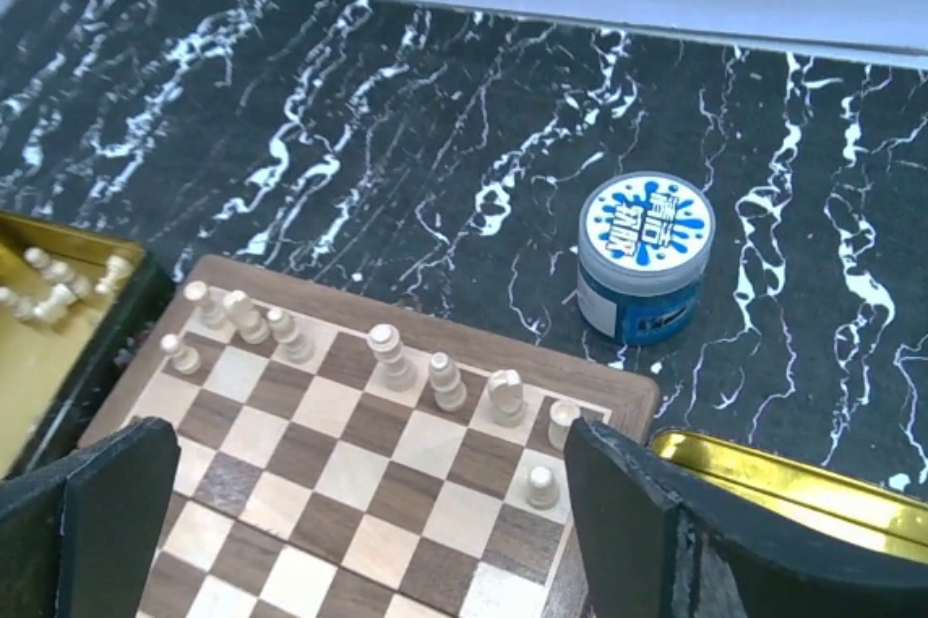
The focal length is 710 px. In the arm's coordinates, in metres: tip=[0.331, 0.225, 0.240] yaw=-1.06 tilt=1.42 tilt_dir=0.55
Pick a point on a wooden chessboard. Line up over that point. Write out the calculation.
Wooden chessboard: at (365, 591)
Going straight down, the gripper lands at: (482, 612)
Gap right in the image ≈ -0.054 m
Gap up in the image ≈ 0.013 m
Image right, in the arm's axes = (cos(yaw), sin(yaw)) = (cos(-1.06), sin(-1.06)) = (0.489, -0.872)
Image up, in the arm's axes = (-sin(yaw), cos(yaw)) = (0.872, 0.489)
Move = gap right * image right + gap up * image up = -0.054 * (0.489, -0.872) + 0.013 * (0.872, 0.489) = (-0.015, 0.053) m
Goal = tip + move = (0.331, 0.225) + (-0.015, 0.053) = (0.316, 0.278) m
Distance to move = sqrt((-0.015)^2 + 0.053^2) = 0.055 m
Lined up before moving (within 0.02 m)? 0.055 >= 0.02, so no
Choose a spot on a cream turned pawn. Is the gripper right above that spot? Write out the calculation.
Cream turned pawn: at (247, 320)
Going straight down, the gripper lands at: (482, 612)
Gap right in the image ≈ -0.118 m
Gap up in the image ≈ 0.156 m
Image right, in the arm's axes = (cos(yaw), sin(yaw)) = (cos(-1.06), sin(-1.06)) = (0.489, -0.872)
Image up, in the arm's axes = (-sin(yaw), cos(yaw)) = (0.872, 0.489)
Move = gap right * image right + gap up * image up = -0.118 * (0.489, -0.872) + 0.156 * (0.872, 0.489) = (0.078, 0.179) m
Goal = tip + move = (0.331, 0.225) + (0.078, 0.179) = (0.409, 0.404) m
Distance to move = sqrt(0.078^2 + 0.179^2) = 0.195 m
Lined up (within 0.02 m)? 0.195 >= 0.02, so no
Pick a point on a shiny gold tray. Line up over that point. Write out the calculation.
Shiny gold tray: at (873, 518)
Going straight down, the gripper lands at: (482, 612)
Gap right in the image ≈ 0.174 m
Gap up in the image ≈ 0.033 m
Image right, in the arm's axes = (cos(yaw), sin(yaw)) = (cos(-1.06), sin(-1.06)) = (0.489, -0.872)
Image up, in the arm's axes = (-sin(yaw), cos(yaw)) = (0.872, 0.489)
Move = gap right * image right + gap up * image up = 0.174 * (0.489, -0.872) + 0.033 * (0.872, 0.489) = (0.114, -0.136) m
Goal = tip + move = (0.331, 0.225) + (0.114, -0.136) = (0.445, 0.089) m
Distance to move = sqrt(0.114^2 + (-0.136)^2) = 0.177 m
Lined up before moving (within 0.02 m)? 0.177 >= 0.02, so no
